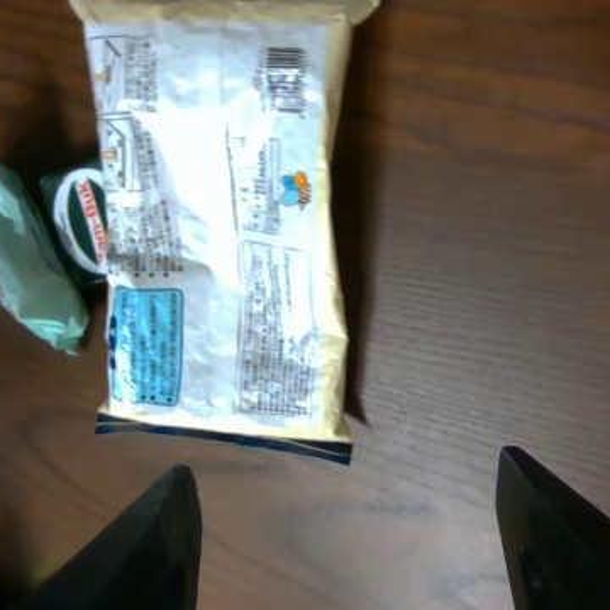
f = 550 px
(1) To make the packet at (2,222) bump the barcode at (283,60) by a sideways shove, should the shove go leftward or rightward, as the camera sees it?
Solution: Rightward.
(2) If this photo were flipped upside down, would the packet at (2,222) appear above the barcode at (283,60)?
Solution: Yes.
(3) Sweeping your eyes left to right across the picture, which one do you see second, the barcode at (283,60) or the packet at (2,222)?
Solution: The barcode.
